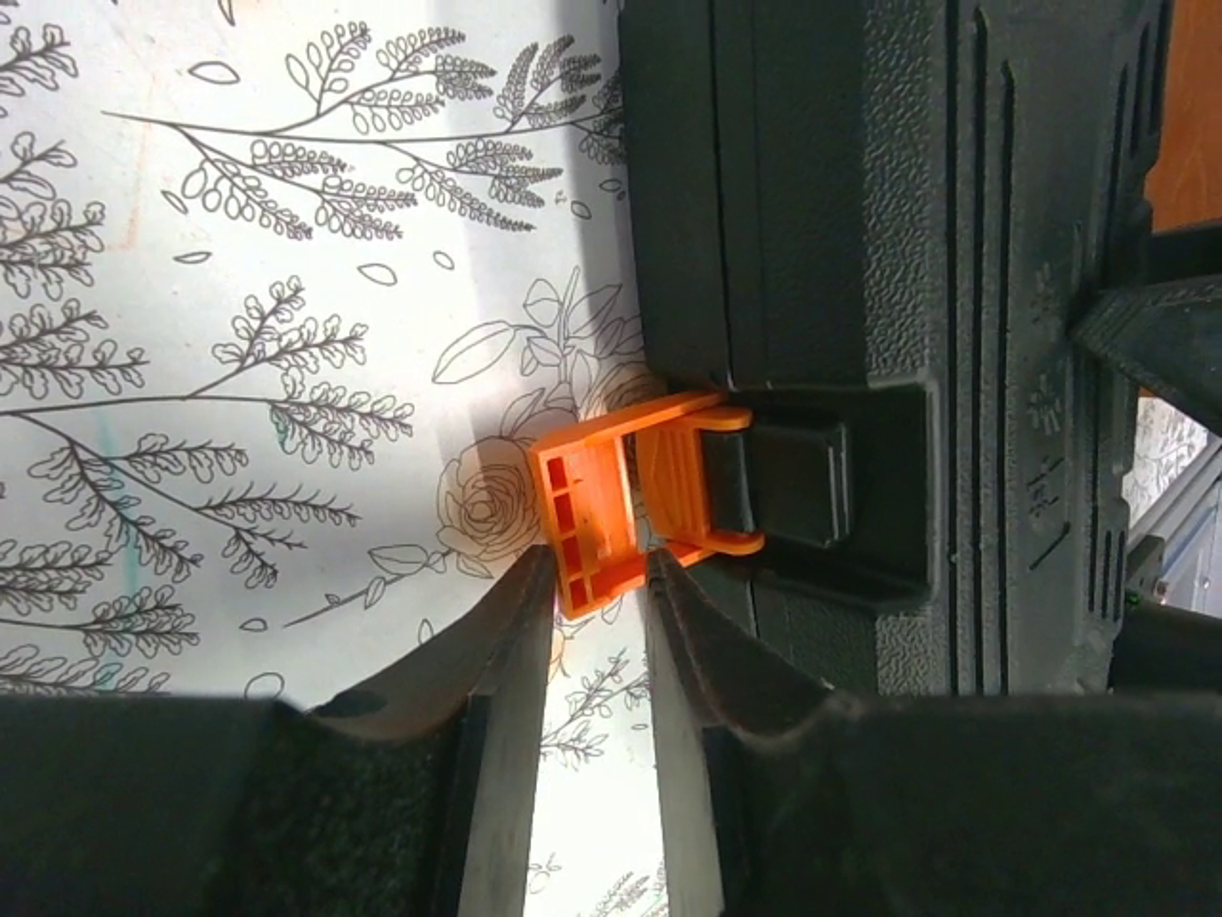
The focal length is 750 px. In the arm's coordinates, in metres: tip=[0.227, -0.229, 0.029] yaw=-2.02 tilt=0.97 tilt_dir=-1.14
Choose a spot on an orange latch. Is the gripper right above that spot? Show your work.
Orange latch: at (579, 463)
Spot straight below the gripper: (596, 562)
Offset right in the image ≈ -0.004 m
Offset up in the image ≈ 0.020 m
Image right, in the arm's axes = (cos(yaw), sin(yaw)) = (cos(-2.02), sin(-2.02)) = (-0.434, -0.901)
Image up, in the arm's axes = (-sin(yaw), cos(yaw)) = (0.901, -0.434)
Move = offset right × image right + offset up × image up = -0.004 × (-0.434, -0.901) + 0.020 × (0.901, -0.434) = (0.020, -0.005) m
Target = tip + move = (0.227, -0.229) + (0.020, -0.005) = (0.247, -0.234) m
Distance to move = √(0.020² + (-0.005)²) = 0.021 m
Lined up (within 0.02 m)? 0.021 ≥ 0.02, so no
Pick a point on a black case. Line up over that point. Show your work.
Black case: at (888, 190)
Spot straight below the gripper: (596, 562)
Offset right in the image ≈ 0.022 m
Offset up in the image ≈ 0.068 m
Image right, in the arm's axes = (cos(yaw), sin(yaw)) = (cos(-2.02), sin(-2.02)) = (-0.434, -0.901)
Image up, in the arm's axes = (-sin(yaw), cos(yaw)) = (0.901, -0.434)
Move = offset right × image right + offset up × image up = 0.022 × (-0.434, -0.901) + 0.068 × (0.901, -0.434) = (0.052, -0.049) m
Target = tip + move = (0.227, -0.229) + (0.052, -0.049) = (0.279, -0.278) m
Distance to move = √(0.052² + (-0.049)²) = 0.071 m
Lined up already (within 0.02 m)? 0.071 ≥ 0.02, so no
